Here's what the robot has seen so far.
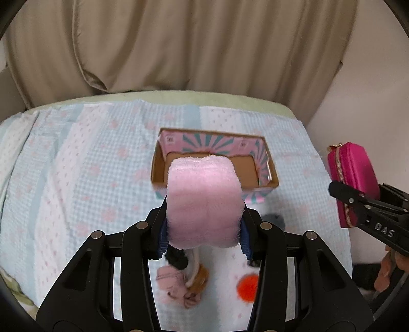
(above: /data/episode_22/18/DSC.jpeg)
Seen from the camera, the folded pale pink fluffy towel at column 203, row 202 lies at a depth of 8.9cm.
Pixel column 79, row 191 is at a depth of 37.7cm.
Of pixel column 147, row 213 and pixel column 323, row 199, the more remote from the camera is pixel column 323, row 199.
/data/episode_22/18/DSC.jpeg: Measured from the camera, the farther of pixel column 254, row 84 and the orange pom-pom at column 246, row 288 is pixel column 254, row 84.
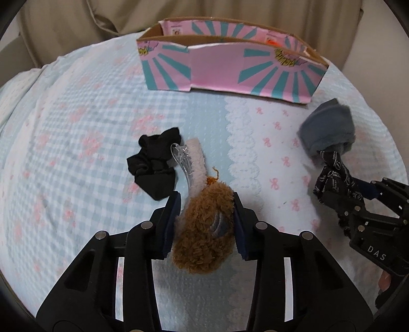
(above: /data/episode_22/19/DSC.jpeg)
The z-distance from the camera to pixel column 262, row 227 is 7.2cm.
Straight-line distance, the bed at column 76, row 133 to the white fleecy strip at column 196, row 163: 19.8cm.
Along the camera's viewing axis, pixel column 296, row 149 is 17.5cm out.
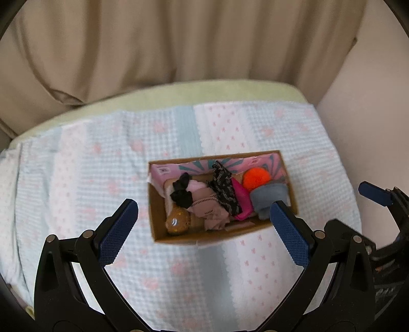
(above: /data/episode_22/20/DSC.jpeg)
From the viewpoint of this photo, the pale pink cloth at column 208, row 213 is 31.2cm away.
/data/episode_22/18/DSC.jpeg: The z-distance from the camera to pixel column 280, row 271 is 4.6cm.
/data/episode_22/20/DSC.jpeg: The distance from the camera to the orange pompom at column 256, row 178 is 36.1cm.
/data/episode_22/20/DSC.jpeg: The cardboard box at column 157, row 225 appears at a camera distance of 28.3cm.
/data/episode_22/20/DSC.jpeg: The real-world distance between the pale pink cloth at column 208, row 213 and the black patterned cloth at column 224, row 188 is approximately 6.3cm.
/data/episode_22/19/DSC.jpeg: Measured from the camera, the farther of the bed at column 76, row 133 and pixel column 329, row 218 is the bed at column 76, row 133.
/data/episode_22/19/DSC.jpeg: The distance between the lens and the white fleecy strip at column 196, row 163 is 12.9cm.
